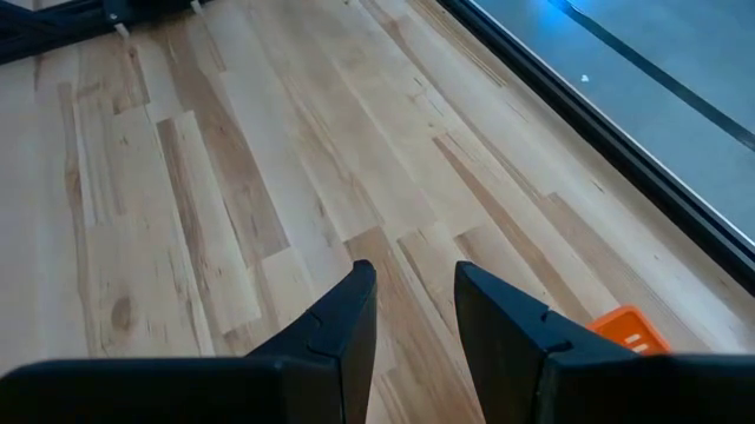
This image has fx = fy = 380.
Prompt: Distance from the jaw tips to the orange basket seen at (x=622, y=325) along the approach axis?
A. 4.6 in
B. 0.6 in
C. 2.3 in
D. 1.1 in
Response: A

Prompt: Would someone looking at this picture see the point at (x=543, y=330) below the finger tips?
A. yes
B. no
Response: A

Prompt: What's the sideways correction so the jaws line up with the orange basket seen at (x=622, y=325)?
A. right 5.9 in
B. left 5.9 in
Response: A

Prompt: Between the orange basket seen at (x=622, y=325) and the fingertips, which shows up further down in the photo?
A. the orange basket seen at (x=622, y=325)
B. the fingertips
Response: A

